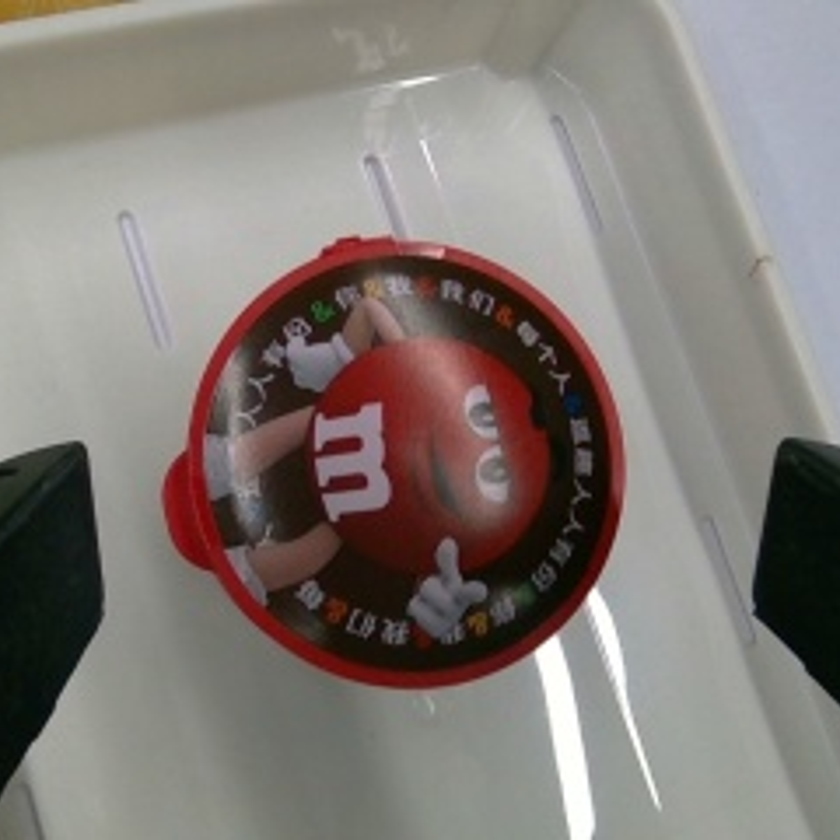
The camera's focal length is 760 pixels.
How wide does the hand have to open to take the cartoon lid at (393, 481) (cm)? I'd put it at 6.4 cm.
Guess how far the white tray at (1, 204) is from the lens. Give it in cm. Approximately 17.7 cm.
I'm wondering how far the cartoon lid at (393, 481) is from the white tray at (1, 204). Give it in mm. Approximately 128 mm.
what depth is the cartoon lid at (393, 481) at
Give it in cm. 10.5 cm.
